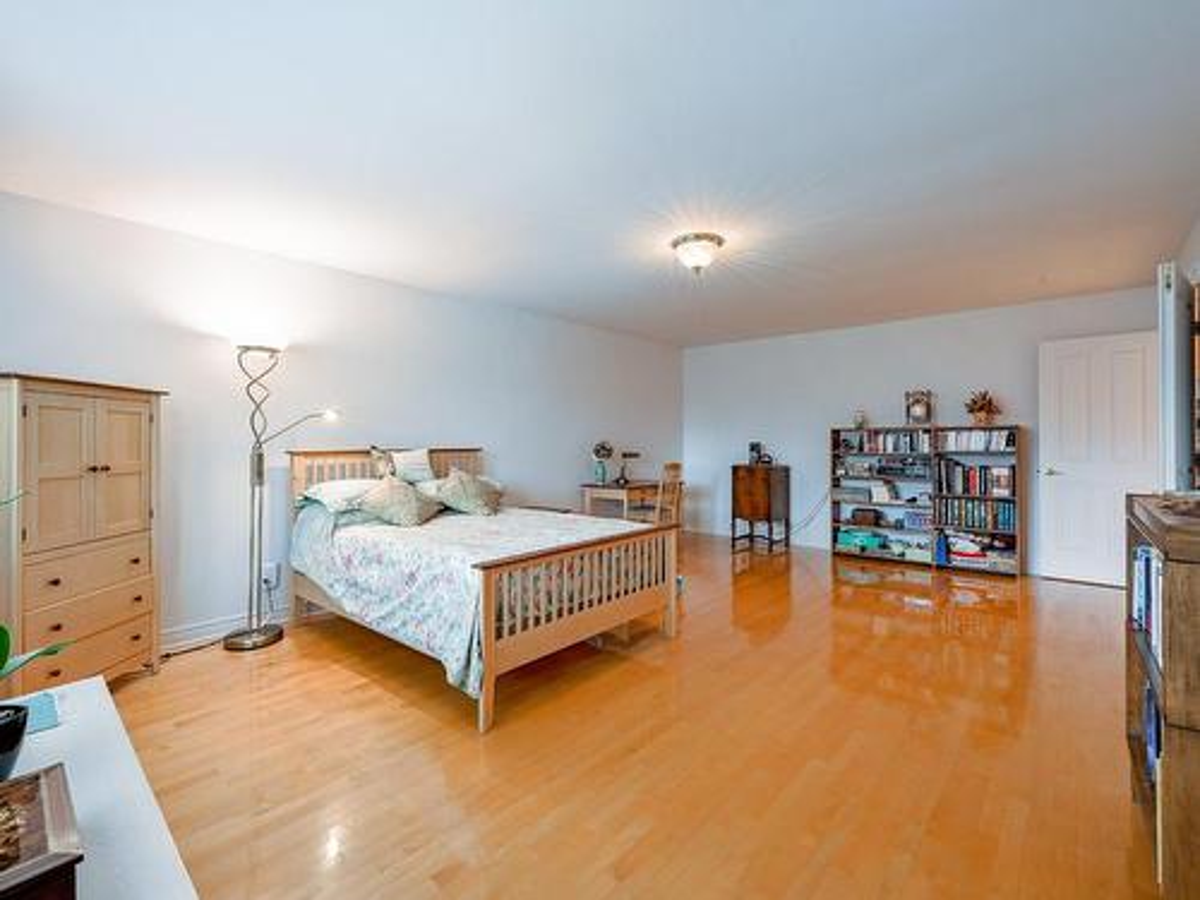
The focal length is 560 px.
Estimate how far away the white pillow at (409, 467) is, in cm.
390.8
